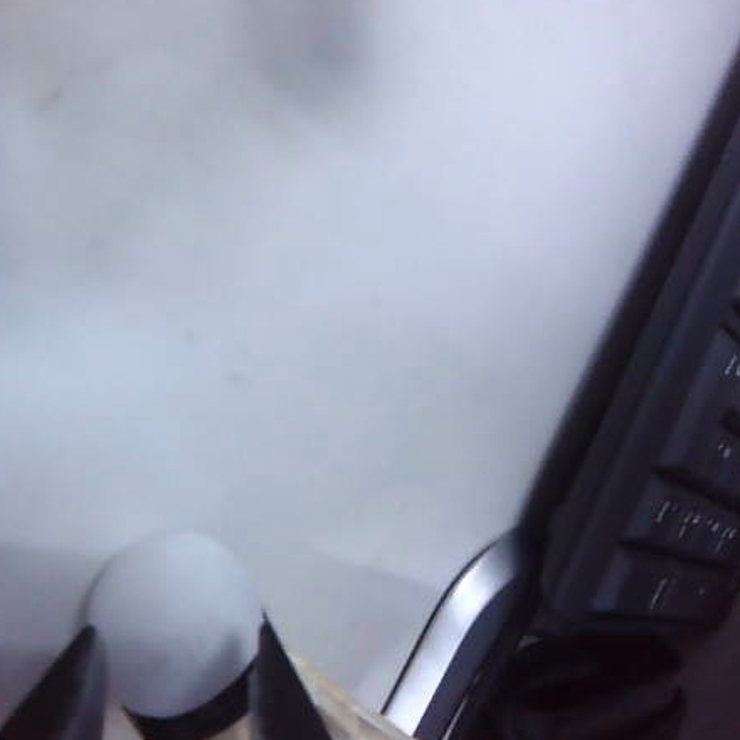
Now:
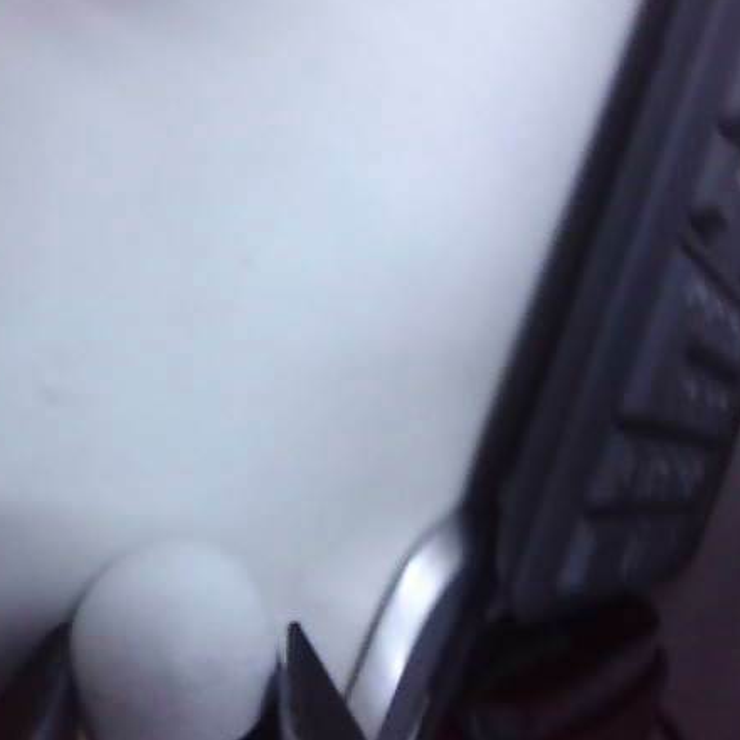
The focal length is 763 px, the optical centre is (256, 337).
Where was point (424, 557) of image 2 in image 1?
[478, 569]
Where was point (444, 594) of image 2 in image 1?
[492, 603]
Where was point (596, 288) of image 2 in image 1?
[647, 355]
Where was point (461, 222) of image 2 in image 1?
[536, 288]
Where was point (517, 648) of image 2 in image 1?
[551, 664]
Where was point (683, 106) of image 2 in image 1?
[733, 212]
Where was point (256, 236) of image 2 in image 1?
[379, 281]
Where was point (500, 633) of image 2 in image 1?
[537, 648]
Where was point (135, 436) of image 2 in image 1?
[275, 420]
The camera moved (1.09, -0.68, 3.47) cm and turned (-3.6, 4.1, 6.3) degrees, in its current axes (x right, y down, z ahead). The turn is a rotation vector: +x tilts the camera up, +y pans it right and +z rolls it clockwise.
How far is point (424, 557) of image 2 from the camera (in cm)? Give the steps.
Match in image 1: (478, 569)
Lens distortion: small
Corrected for the turn = (478, 569) rotated by (3.6, -4.1, -6.3) degrees = (438, 492)
Shift in y = 492 - 557 = -65 px
Pixels from centre = 492 - 337 = 155 px
Depth = (focal length * move down - pixels from centre * move ahead) / shift = (763 * (-0.68) - 155 * 3.47) / (-65) = (-518.84 - 537.85) / (-65) = -1056.69 / (-65) = 16.3 cm
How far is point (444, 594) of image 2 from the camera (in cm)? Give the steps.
Match in image 1: (492, 603)
Lens distortion: small
Corrected for the turn = (492, 603) rotated by (3.6, -4.1, -6.3) degrees = (454, 522)
Shift in y = 522 - 594 = -72 px
Pixels from centre = 522 - 337 = 185 px
Depth = (focal length * move down - pixels from centre * move ahead) / shift = (763 * (-0.68) - 185 * 3.47) / (-72) = (-518.84 - 641.95) / (-72) = -1160.79 / (-72) = 16.1 cm
